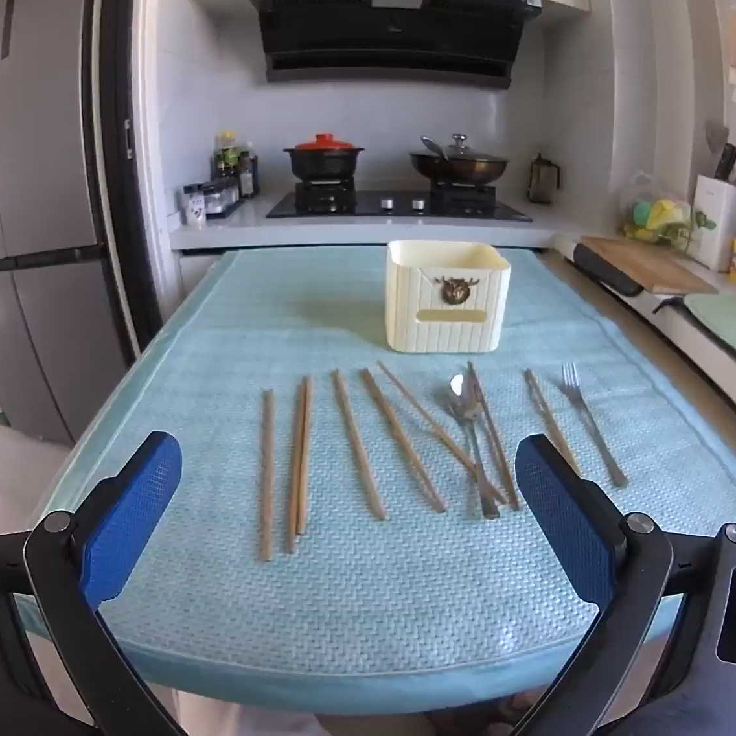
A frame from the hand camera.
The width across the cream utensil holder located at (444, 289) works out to 159 millimeters.
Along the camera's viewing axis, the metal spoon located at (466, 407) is 414 millimeters out.
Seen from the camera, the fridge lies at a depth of 830 millimeters.
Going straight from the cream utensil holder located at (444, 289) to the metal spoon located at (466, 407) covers 154 millimeters.
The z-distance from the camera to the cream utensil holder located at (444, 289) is 493 millimeters.
